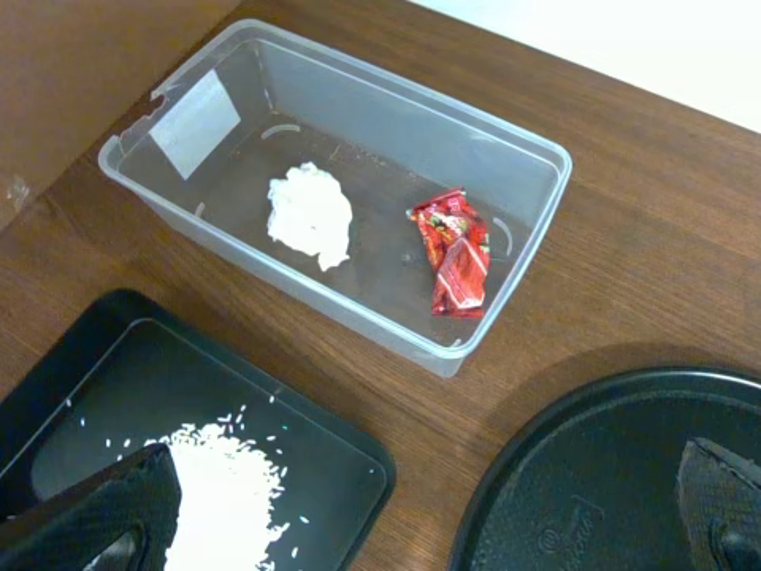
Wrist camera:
* **the red wrapper at (451, 224) lateral displacement from the fingertips:** right: 0.014m
* **the red wrapper at (451, 224) forward offset from the jaw tips along the gripper's pointing direction:** 0.336m
* **camera range to the shallow black tray at (133, 378):** 0.400m
